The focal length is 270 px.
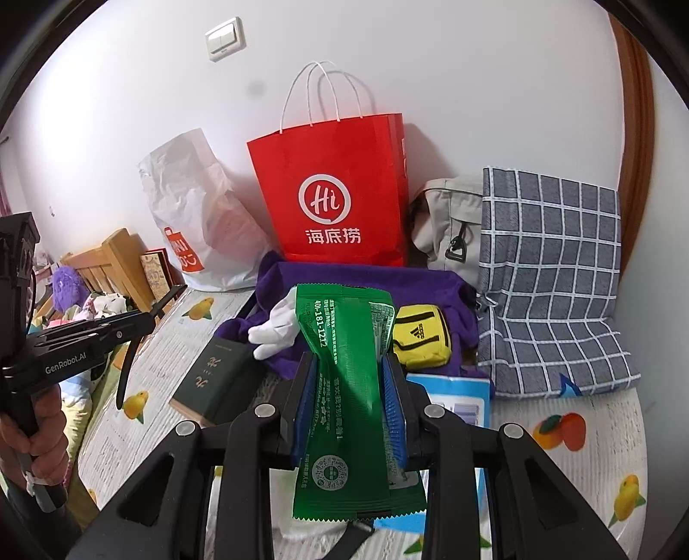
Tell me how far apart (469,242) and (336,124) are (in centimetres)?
25.8

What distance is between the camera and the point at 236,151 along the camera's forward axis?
1.564ft

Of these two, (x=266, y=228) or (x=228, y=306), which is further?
(x=266, y=228)

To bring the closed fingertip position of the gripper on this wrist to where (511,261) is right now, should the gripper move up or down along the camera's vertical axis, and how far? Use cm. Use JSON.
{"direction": "up", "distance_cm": 7.7}

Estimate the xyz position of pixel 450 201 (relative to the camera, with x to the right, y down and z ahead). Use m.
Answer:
(0.148, -0.135, 0.356)

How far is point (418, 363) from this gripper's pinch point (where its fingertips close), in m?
0.18

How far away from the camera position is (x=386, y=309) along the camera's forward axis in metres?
0.14

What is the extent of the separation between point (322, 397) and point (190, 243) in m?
0.42

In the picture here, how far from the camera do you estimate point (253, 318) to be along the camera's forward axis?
41.1 cm

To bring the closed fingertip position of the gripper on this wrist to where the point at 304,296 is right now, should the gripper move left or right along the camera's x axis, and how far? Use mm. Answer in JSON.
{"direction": "left", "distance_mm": 24}

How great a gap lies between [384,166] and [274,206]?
19.8 centimetres

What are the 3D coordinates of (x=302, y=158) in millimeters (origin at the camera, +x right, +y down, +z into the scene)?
(-70, -198, 353)

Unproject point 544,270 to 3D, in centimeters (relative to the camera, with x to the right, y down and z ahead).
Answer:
(26.8, -3.1, 29.4)

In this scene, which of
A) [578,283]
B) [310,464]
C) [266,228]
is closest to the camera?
[310,464]

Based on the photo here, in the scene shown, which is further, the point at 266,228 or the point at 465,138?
the point at 266,228

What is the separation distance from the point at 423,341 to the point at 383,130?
0.28 m

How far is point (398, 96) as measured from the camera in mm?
352

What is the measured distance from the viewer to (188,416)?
0.24 m

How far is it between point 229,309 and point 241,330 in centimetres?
10.2

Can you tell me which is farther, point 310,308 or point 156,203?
point 156,203

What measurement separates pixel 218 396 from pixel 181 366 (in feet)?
0.59

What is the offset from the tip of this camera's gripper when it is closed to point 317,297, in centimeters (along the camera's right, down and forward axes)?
(-1.8, -3.4, 0.5)

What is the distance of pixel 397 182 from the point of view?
348 mm

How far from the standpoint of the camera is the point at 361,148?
0.33m

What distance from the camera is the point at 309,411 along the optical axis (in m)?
0.09

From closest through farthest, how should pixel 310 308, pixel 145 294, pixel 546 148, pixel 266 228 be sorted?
1. pixel 310 308
2. pixel 546 148
3. pixel 266 228
4. pixel 145 294

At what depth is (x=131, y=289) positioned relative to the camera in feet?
2.55
